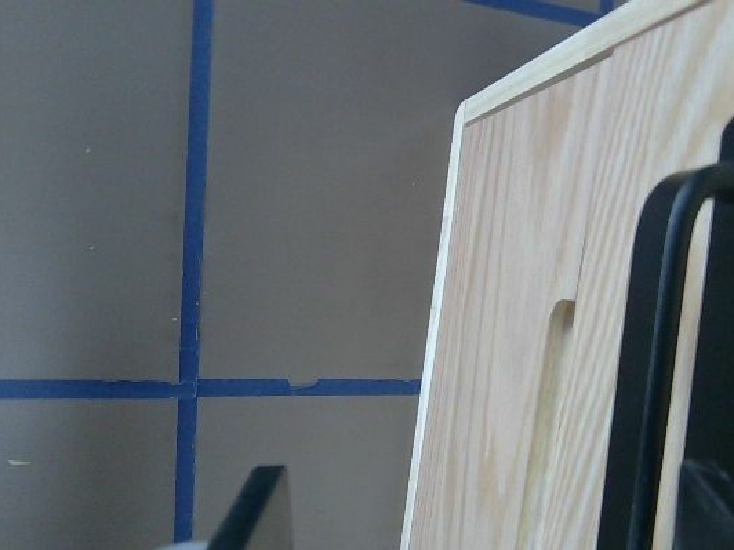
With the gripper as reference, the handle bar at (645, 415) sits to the right.
